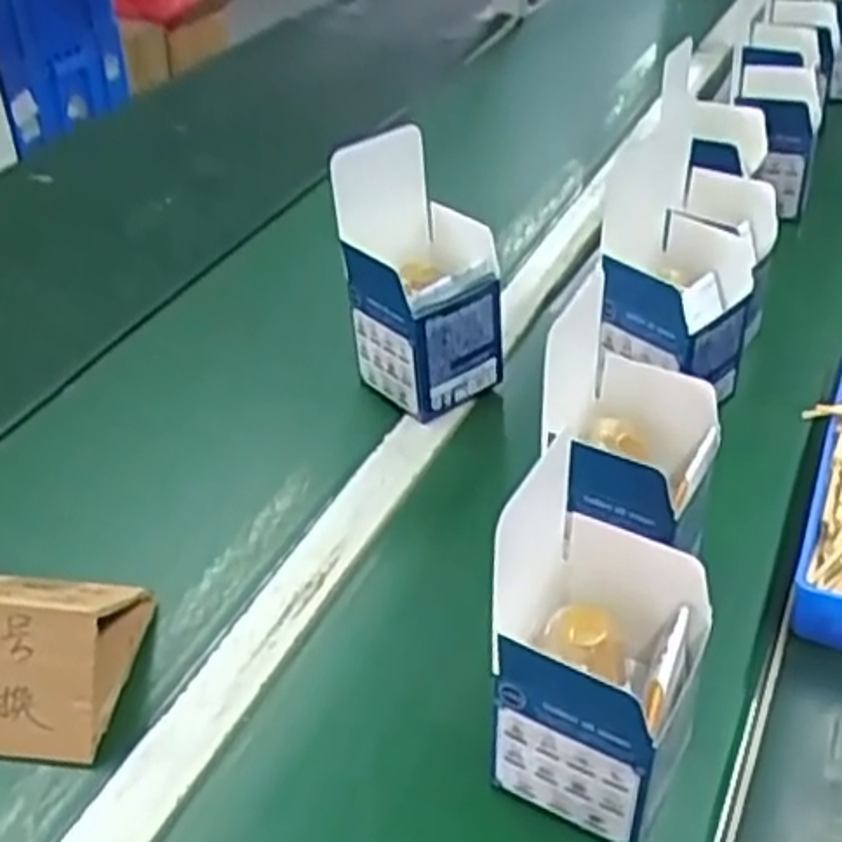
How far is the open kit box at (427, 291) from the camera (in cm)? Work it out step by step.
Edge pixels: (396, 126), (442, 414)
True size: about 20.9 cm
Size in the image = sqrt((442 - 396)^2 + (414 - 126)^2) = 292 px
Focal length: about 1040 px
Distance from the camera = focal length * true size / size in the image = 1040 * 20.9 / 292 = 74.4 cm
